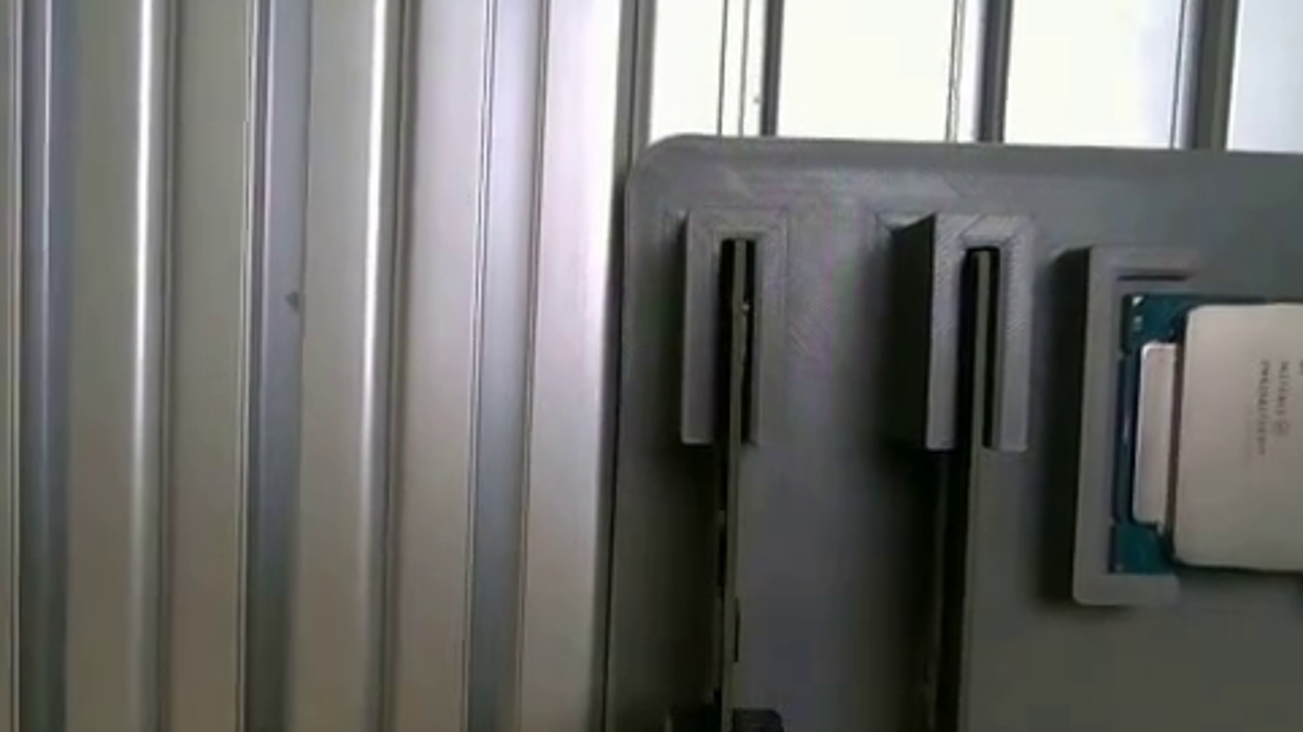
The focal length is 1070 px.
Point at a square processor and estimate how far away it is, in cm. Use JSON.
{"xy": [1277, 438], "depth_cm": 16.6}
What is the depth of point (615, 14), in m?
0.181
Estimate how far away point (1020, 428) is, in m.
0.156
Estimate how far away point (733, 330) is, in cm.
15.3
